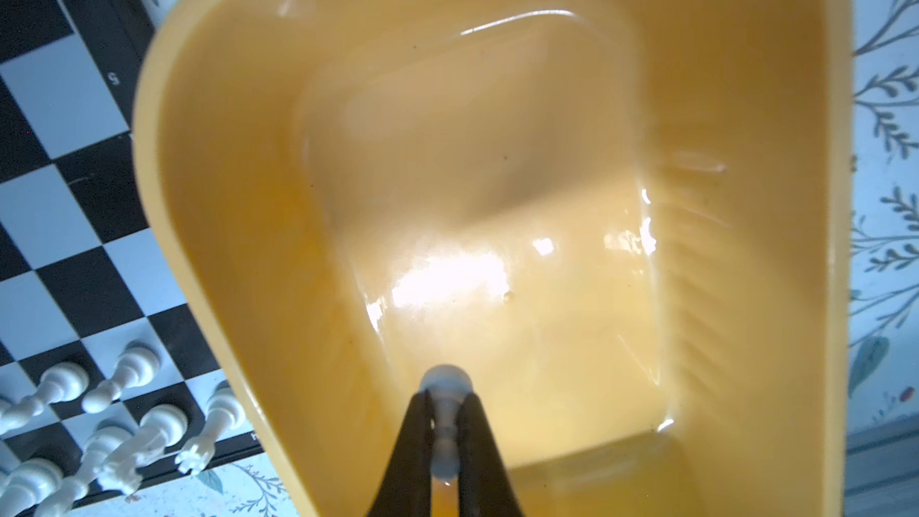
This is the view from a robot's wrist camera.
The distance from the gripper fingertips to the yellow tray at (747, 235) is what (meters)? Answer in a sentence.
The yellow tray lies roughly 0.108m from the fingertips.
How much do I need to move up or down, in my own frame, to center the gripper on the white pawn (meters)? Answer in a sentence.
In the wrist view, the vertical jog that puts the tool tip in line with the white pawn is 0.007m up.
